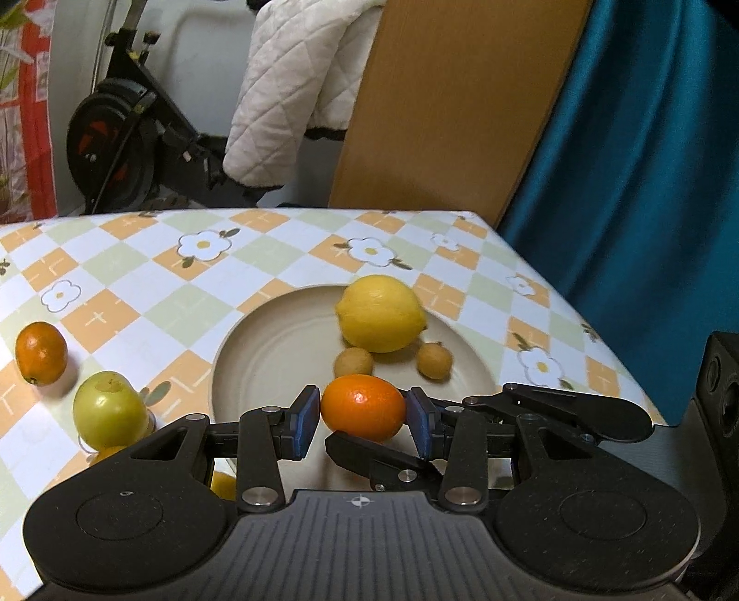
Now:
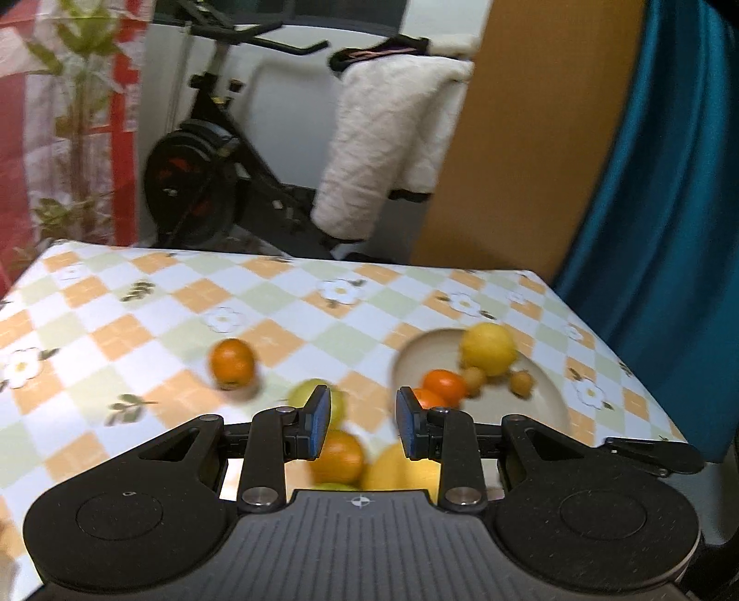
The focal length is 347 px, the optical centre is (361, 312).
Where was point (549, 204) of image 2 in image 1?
[491, 133]
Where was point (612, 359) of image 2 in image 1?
[572, 320]
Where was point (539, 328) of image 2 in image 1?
[473, 279]
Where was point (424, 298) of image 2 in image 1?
[314, 246]
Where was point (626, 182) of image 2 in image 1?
[588, 110]
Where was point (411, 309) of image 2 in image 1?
[291, 260]
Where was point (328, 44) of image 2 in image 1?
out of view
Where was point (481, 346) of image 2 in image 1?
[361, 310]
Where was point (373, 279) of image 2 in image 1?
[251, 226]
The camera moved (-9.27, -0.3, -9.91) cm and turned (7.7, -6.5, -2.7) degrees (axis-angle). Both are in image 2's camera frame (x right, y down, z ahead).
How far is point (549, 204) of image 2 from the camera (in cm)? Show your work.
Match in image 1: (491, 133)
Lens distortion: too large to triangulate
Estimated depth ≈ 59.4 cm
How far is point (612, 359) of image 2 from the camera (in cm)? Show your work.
Match in image 1: (572, 320)
Lens distortion: too large to triangulate
Estimated depth ≈ 45.1 cm
